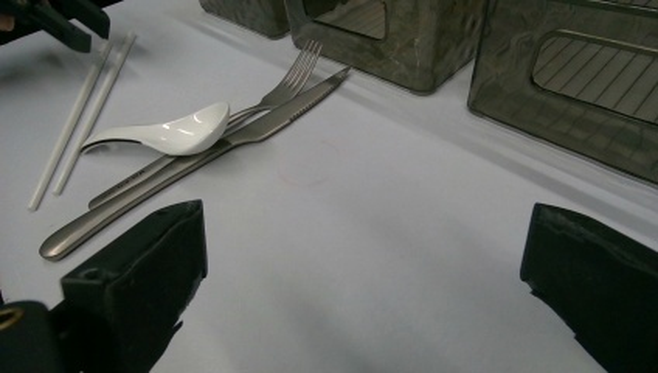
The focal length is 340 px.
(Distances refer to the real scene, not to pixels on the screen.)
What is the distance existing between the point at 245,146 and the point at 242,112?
0.035 m

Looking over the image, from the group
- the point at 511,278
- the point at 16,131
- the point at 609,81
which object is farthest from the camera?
the point at 16,131

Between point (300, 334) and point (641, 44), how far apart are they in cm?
18.5

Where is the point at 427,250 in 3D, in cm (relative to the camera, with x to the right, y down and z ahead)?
(4.7, 3.1, 16.0)

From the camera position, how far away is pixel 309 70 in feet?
0.897

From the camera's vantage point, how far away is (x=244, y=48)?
1.061 feet

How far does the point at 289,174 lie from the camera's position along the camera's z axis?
205mm

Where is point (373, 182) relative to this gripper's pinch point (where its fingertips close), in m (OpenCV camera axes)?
(0.017, -0.009, 0.080)

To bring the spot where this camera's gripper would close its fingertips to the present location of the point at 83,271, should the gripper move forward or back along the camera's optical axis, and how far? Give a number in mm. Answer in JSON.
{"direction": "back", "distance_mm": 56}

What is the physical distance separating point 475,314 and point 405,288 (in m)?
0.029

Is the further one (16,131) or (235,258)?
(16,131)

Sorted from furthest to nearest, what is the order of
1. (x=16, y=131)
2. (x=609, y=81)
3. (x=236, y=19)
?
(x=236, y=19) → (x=16, y=131) → (x=609, y=81)

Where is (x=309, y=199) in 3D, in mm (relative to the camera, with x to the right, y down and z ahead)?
(-11, 8, 191)

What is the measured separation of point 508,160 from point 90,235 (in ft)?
0.794

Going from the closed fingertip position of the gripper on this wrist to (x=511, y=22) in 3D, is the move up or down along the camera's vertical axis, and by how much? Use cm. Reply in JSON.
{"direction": "up", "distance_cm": 8.9}

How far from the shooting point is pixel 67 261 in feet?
0.609

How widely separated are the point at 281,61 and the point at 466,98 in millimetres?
159

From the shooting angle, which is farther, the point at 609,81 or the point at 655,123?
the point at 609,81

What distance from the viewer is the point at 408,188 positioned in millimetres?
185

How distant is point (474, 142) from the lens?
201mm

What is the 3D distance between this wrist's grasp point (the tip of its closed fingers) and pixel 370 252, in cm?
5.8

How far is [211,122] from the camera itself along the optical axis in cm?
21.1

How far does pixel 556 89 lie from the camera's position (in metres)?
0.220

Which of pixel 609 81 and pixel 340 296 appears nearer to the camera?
pixel 340 296

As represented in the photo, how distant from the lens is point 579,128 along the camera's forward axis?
17.6 centimetres

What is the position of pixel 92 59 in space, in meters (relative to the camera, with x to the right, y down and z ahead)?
(-0.250, -0.134, 0.355)

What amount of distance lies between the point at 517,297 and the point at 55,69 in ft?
1.489
